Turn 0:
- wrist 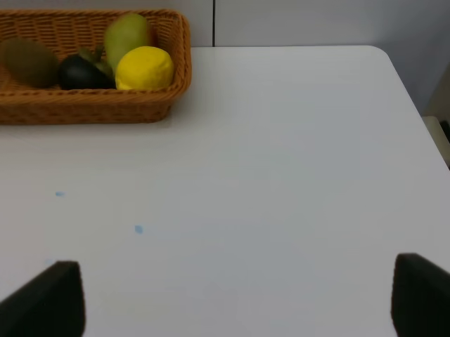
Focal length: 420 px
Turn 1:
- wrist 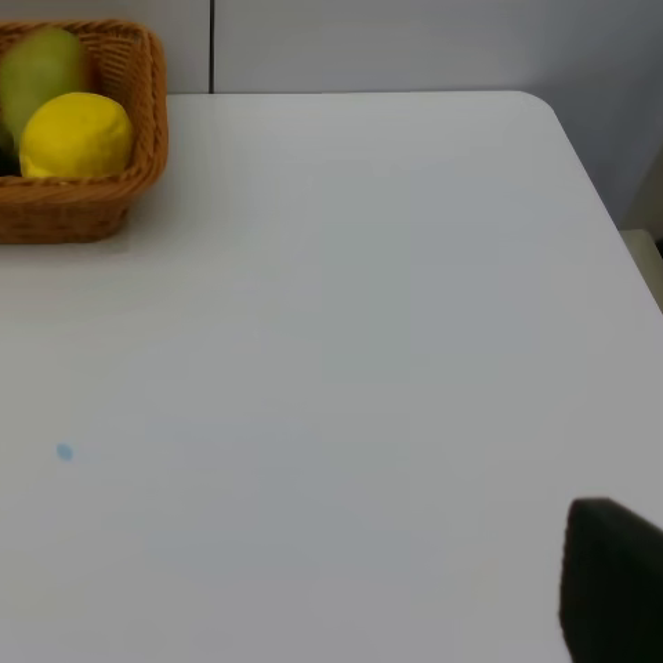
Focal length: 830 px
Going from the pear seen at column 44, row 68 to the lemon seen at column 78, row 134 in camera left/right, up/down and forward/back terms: 2.8 cm to the right, 5.2 cm down and 3.8 cm back.
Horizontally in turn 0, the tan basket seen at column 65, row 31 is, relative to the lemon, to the left.
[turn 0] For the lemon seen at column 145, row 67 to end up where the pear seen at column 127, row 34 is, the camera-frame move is 3.0 cm to the left, 5.0 cm up and 3.7 cm forward.
